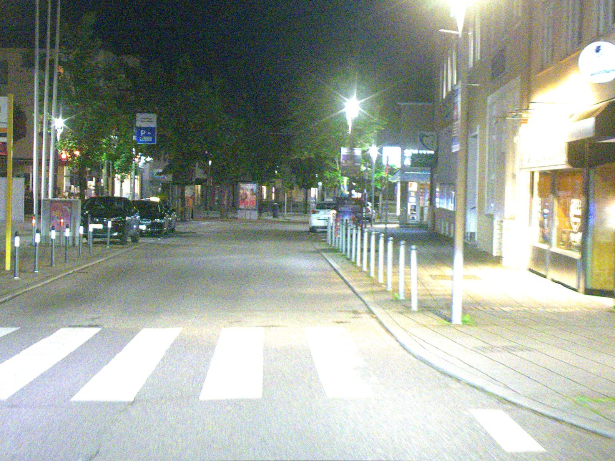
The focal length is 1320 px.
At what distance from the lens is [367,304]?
20.2 m

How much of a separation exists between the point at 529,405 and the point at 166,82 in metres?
69.8

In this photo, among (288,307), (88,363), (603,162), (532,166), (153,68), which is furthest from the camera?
(153,68)

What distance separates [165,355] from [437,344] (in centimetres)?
294

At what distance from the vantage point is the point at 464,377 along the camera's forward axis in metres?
11.5

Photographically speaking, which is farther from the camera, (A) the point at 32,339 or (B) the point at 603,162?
(B) the point at 603,162

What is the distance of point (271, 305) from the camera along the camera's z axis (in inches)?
785

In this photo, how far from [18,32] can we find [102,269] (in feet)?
176

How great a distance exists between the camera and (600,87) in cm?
2179

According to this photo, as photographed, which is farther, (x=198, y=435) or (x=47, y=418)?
(x=47, y=418)

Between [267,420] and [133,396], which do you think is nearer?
[267,420]

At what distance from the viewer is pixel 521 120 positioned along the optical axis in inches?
1289

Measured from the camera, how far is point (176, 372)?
1223 cm

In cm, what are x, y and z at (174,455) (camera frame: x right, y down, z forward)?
(-83, 139, 817)

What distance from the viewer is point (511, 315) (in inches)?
715

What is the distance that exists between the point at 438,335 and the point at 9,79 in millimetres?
66714

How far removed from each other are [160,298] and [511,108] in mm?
16570

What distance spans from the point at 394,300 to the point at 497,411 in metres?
10.7

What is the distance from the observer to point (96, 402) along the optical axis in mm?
10387

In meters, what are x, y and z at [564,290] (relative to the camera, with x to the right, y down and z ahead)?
(4.53, 1.05, 23.25)

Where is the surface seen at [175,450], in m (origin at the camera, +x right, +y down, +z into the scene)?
(-0.83, 1.37, 8.25)

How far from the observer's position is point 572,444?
28.3 feet

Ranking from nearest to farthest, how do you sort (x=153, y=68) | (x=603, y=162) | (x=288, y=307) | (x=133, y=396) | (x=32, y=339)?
(x=133, y=396) < (x=32, y=339) < (x=288, y=307) < (x=603, y=162) < (x=153, y=68)
